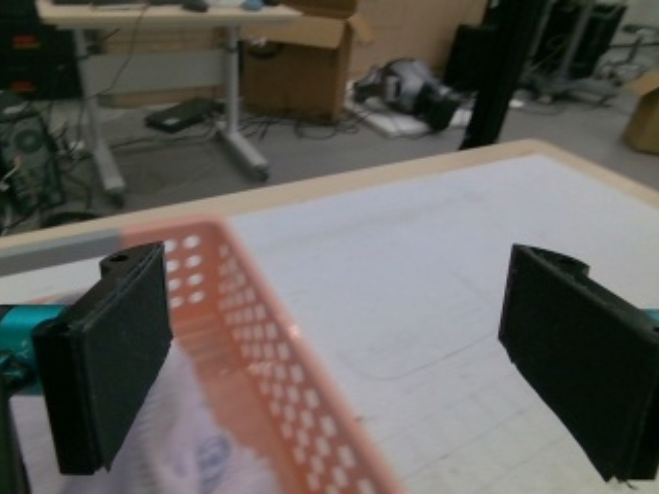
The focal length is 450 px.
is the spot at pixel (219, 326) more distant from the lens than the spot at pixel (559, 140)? No
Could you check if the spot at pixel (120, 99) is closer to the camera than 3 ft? No
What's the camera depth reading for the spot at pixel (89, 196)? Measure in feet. 5.2 ft
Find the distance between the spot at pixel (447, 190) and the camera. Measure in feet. 1.8 ft
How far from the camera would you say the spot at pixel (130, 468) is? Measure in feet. 0.8 ft
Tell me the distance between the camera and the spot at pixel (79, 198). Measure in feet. 5.2 ft
